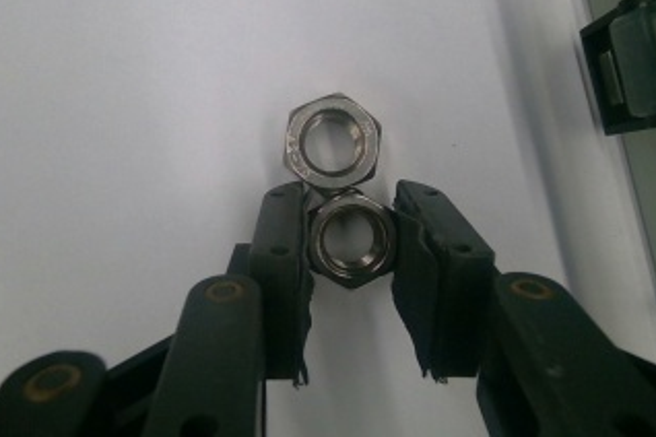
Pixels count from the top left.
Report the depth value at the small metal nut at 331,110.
4.0 inches

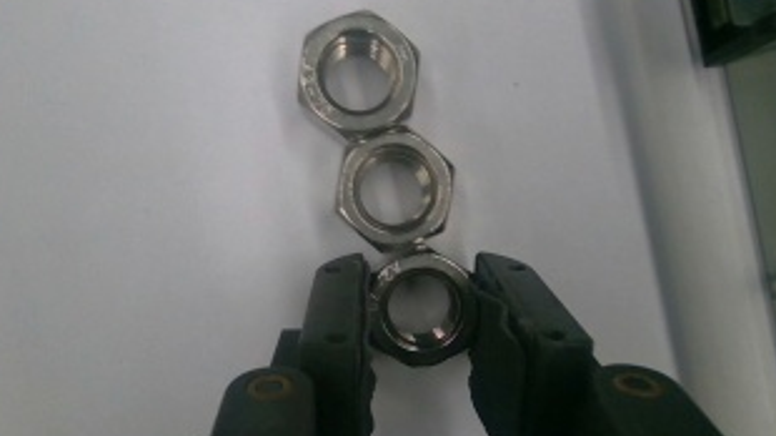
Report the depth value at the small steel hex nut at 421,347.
3.4 inches

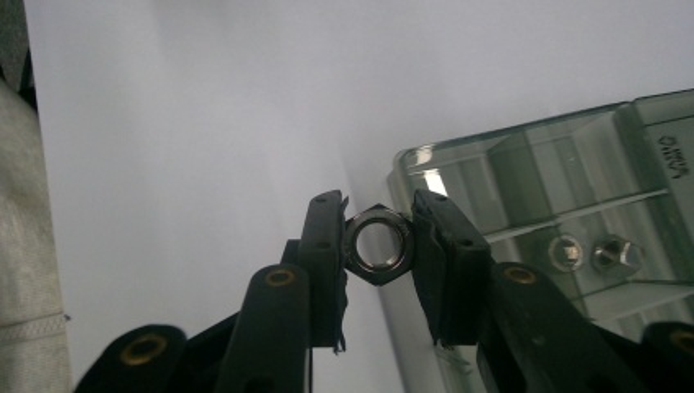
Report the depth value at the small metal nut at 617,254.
8.1 inches

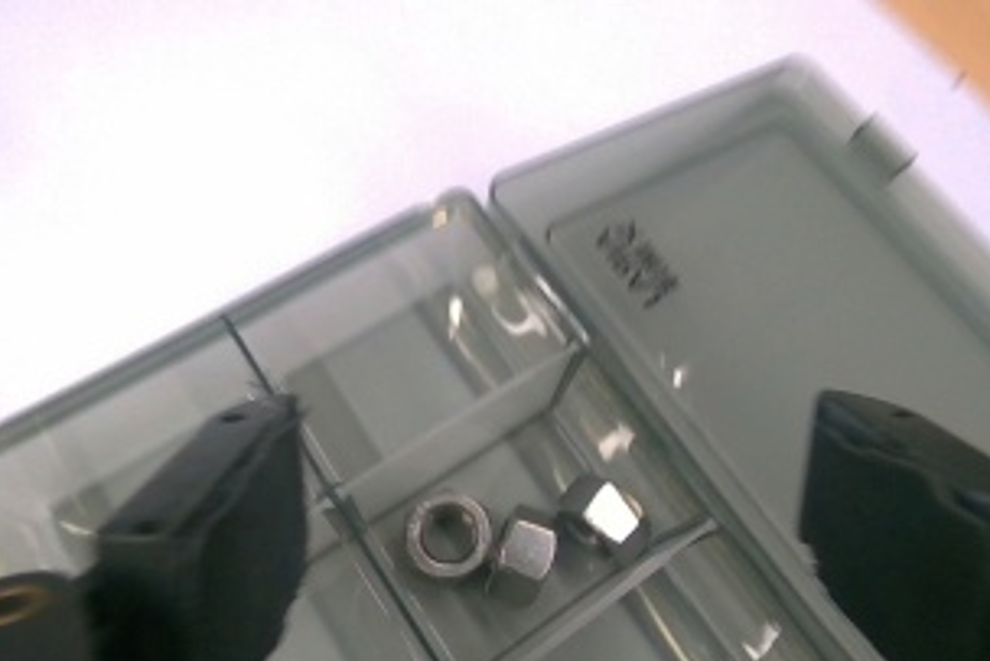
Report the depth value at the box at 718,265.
8.3 inches

